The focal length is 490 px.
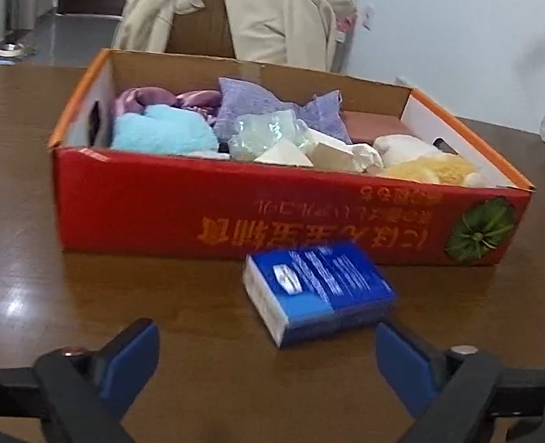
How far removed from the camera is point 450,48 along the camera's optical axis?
1.238 m

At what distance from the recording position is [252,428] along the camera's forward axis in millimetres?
207

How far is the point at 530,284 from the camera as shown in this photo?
13.69 inches

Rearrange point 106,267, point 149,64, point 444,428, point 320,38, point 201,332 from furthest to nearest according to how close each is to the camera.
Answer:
1. point 320,38
2. point 149,64
3. point 106,267
4. point 201,332
5. point 444,428

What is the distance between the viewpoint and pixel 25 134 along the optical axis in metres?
0.397

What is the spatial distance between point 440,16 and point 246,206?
1269mm

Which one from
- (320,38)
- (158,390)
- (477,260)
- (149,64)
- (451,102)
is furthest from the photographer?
(451,102)

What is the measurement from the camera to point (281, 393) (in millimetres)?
227

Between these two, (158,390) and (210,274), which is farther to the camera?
(210,274)

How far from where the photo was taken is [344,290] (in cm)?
26.3

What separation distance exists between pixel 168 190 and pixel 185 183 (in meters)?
0.011

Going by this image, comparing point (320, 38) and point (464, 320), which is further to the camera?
point (320, 38)

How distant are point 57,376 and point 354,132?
40.0cm

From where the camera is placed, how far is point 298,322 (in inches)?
9.54

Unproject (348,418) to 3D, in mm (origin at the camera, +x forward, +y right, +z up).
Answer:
(220, 37, -95)

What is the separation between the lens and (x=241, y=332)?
0.843ft

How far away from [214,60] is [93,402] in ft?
1.372

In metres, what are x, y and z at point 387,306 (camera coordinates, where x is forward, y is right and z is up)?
(0.271, 0.066, -0.049)

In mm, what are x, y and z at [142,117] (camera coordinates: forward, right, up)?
(371, -103, 82)

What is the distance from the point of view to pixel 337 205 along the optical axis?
293mm

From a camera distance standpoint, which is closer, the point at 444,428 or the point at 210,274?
the point at 444,428

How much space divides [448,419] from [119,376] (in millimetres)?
74

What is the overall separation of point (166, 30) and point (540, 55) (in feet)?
2.696
